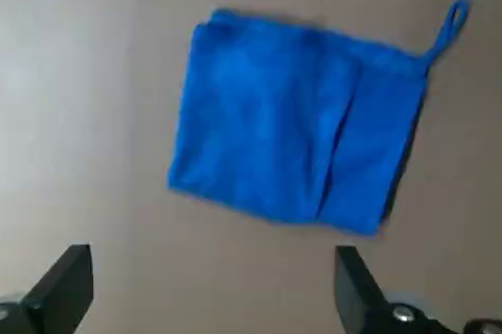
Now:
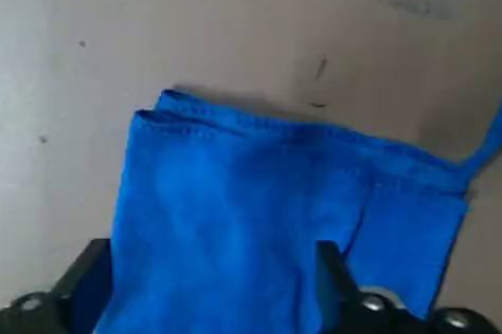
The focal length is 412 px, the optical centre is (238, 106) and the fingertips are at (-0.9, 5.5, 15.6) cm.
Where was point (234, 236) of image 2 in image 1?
[264, 110]
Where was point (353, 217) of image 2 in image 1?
[346, 95]
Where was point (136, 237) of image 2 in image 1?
[196, 114]
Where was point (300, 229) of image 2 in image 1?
[310, 105]
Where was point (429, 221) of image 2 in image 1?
[400, 96]
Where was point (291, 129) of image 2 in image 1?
[304, 33]
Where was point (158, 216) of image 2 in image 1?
[211, 99]
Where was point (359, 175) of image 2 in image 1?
[351, 65]
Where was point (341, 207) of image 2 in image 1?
[338, 89]
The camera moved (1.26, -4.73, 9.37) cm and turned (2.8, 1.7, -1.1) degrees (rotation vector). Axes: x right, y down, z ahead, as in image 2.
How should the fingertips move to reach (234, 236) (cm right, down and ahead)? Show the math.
Match in image 1: (264, 110)
Lens distortion: small
Without the rotation = (264, 110) rotated by (-2.8, -1.7, 1.1) degrees = (252, 131)
Shift in y = 131 − 236 = -105 px
Pixels from centre = 131 − 106 = 25 px
Depth = (focal length × move down − pixels from centre × move ahead) ÷ shift = (412 × (-4.73) − 25 × 9.37) ÷ (-105) = (-1948.76 − 234.25) ÷ (-105) = -2183.01 ÷ (-105) = 20.8 cm
Right of the camera = (x − centre x) × depth ÷ focal length = (234 − 238) × 20.8 ÷ 412 = -0.2 cm
Down from the camera = (y − centre y) × depth ÷ focal length = (236 − 106) × 20.8 ÷ 412 = 6.6 cm
Offset = (right, down, depth) − fingertips = (-0.2, 6.6, 20.8) − (-0.9, 5.5, 15.6) = (0.7, 1.1, 5.2) cm
Between the fingers? no
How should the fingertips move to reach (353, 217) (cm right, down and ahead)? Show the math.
Match in image 1: (346, 95)
Lens distortion: small
Without the rotation = (346, 95) rotated by (-2.8, -1.7, 1.1) degrees = (333, 117)
Shift in y = 117 − 217 = -100 px
Pixels from centre = 117 − 106 = 11 px
Depth = (focal length × move down − pixels from centre × move ahead) ÷ shift = (412 × (-4.73) − 11 × 9.37) ÷ (-100) = (-1948.76 − 103.07) ÷ (-100) = -2051.83 ÷ (-100) = 20.5 cm
Right of the camera = (x − centre x) × depth ÷ focal length = (353 − 238) × 20.5 ÷ 412 = 5.7 cm
Down from the camera = (y − centre y) × depth ÷ focal length = (217 − 106) × 20.5 ÷ 412 = 5.5 cm
Offset = (right, down, depth) − fingertips = (5.7, 5.5, 20.5) − (-0.9, 5.5, 15.6) = (6.6, 0.0, 4.9) cm
Between the fingers? no
